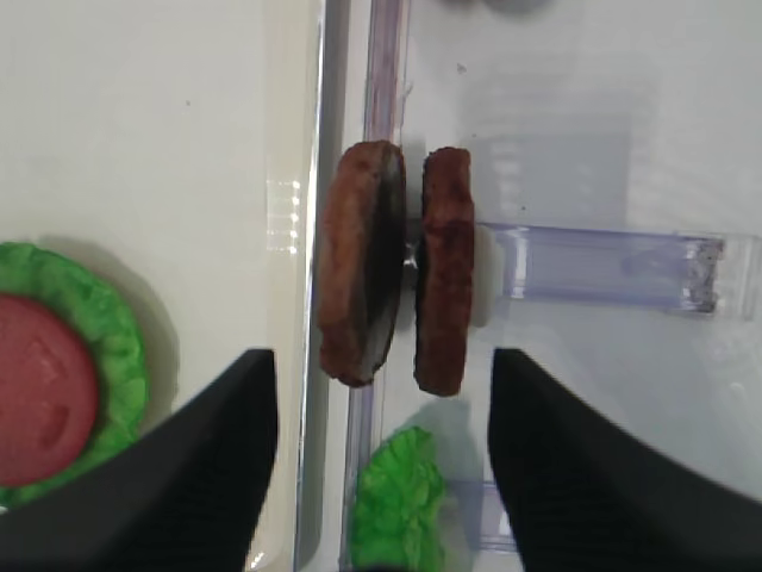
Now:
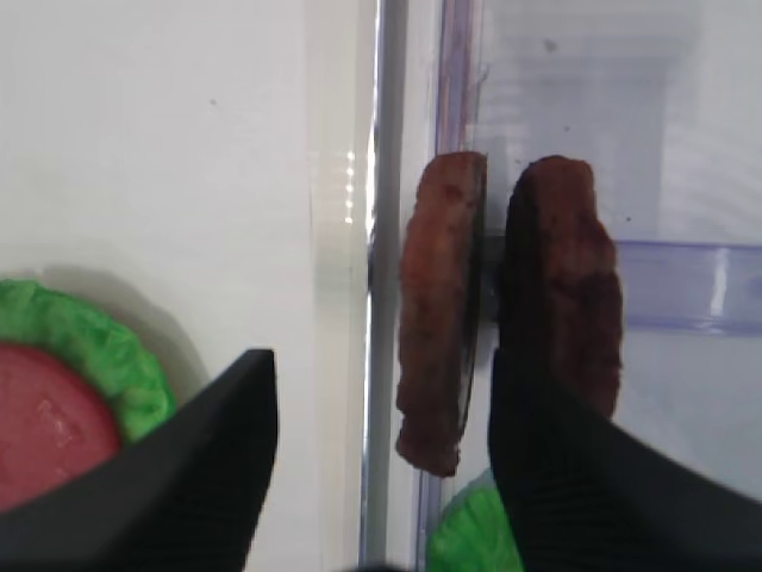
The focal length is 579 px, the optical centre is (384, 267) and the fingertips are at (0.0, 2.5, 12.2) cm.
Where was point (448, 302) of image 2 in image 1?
[352, 241]
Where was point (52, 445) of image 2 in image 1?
[40, 381]
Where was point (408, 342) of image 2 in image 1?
[324, 272]
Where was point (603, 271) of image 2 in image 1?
[461, 219]
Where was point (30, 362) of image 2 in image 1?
[25, 310]
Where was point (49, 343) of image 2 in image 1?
[41, 295]
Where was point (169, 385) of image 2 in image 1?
[141, 333]
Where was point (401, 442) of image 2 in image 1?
[320, 355]
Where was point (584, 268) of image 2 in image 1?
[448, 216]
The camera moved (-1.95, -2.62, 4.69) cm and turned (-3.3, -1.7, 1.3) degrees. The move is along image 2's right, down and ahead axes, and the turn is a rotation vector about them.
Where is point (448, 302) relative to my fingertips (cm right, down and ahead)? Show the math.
Match in image 1: (352, 241)
Lens distortion: small
Without the rotation = (352, 241) rotated by (3.3, 1.7, -1.3) degrees = (368, 208)
Disparity in y = 208 - 302 = -94 px
Pixels from centre = 208 - 267 = -59 px
Depth = (focal length * move down - pixels from centre * move ahead) / disparity = (579 * (-2.62) - (-59) * 4.69) / (-94) = (-1516.98 - (-276.71)) / (-94) = -1240.27 / (-94) = 13.2 cm
Right of the camera = (x - centre x) * depth / focal length = (448 - 384) * 13.2 / 579 = 1.5 cm
Down from the camera = (y - centre y) * depth / focal length = (302 - 267) * 13.2 / 579 = 0.8 cm
From the fingertips = (right, down, depth) - fingertips = (1.5, 0.8, 13.2) - (0.0, 2.5, 12.2) = (1.5, -1.7, 1.0) cm
Would the fingertips close on that exact spot? no
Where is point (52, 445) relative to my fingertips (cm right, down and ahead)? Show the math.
Match in image 1: (40, 381)
Lens distortion: small
Without the rotation = (40, 381) rotated by (3.3, 1.7, -1.3) degrees = (68, 352)
Disparity in y = 352 - 445 = -93 px
Pixels from centre = 352 - 267 = 85 px
Depth = (focal length * move down - pixels from centre * move ahead) / disparity = (579 * (-2.62) - 85 * 4.69) / (-93) = (-1516.98 - 398.65) / (-93) = -1915.63 / (-93) = 20.6 cm
Right of the camera: about -11.6 cm
Down from the camera: about 6.2 cm
From the fingertips = (right, down, depth) - fingertips = (-11.6, 6.2, 20.6) - (0.0, 2.5, 12.2) = (-11.6, 3.7, 8.4) cm
Would the fingertips close on that exact spot? no
